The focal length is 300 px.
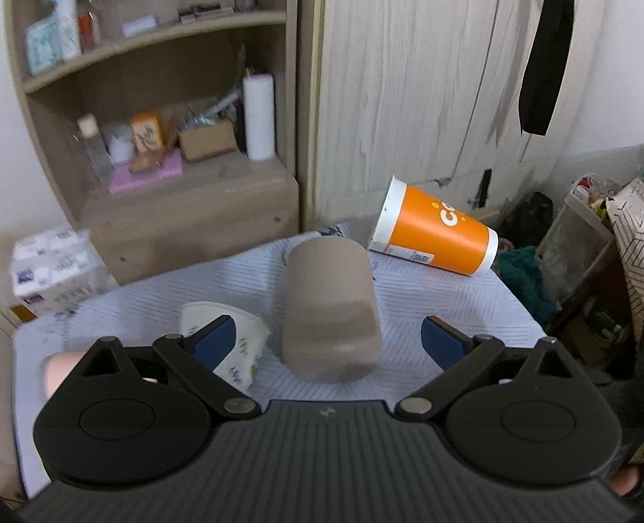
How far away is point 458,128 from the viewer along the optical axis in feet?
2.00

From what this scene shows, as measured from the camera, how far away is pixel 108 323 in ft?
0.80

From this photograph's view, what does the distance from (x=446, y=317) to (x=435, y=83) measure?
0.46 metres

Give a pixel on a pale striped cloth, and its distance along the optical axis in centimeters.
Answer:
[443,298], 30.3 centimeters

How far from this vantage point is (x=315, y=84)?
1.438 ft

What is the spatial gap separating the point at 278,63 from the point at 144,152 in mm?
369

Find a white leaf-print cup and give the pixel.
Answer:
(238, 342)

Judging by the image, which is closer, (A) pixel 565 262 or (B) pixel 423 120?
(B) pixel 423 120

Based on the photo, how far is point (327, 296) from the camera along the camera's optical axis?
0.688ft

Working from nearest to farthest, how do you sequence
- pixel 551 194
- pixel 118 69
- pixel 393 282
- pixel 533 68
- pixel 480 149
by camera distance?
pixel 393 282
pixel 533 68
pixel 118 69
pixel 480 149
pixel 551 194

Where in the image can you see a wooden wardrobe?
(423, 101)

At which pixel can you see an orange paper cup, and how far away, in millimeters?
(435, 233), 289 millimeters

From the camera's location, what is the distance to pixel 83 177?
1.603ft

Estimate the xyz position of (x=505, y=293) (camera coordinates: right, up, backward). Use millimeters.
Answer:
(217, -55, -313)

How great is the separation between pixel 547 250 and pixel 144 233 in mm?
1175

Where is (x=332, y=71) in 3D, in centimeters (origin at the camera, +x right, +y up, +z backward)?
(1.1, 28.0, -41.9)

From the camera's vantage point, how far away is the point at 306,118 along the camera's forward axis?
0.49 metres

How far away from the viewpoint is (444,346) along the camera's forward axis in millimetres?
118

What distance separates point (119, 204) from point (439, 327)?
618 millimetres

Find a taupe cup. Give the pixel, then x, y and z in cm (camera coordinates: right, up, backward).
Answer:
(328,306), at (0.2, -4.0, -20.5)

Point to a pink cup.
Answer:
(60, 366)

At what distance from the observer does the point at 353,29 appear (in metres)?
0.37

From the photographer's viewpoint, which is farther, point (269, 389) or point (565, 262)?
point (565, 262)
